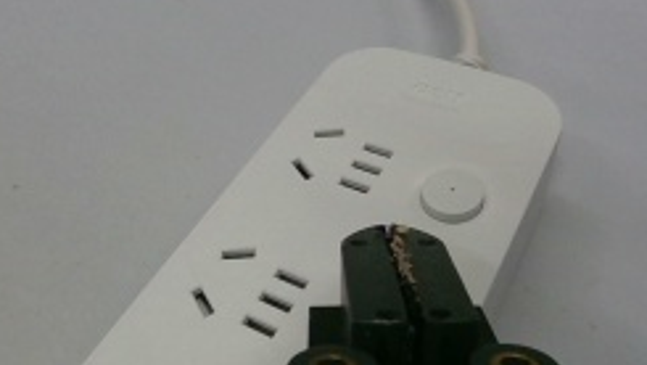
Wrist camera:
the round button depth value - 5 in
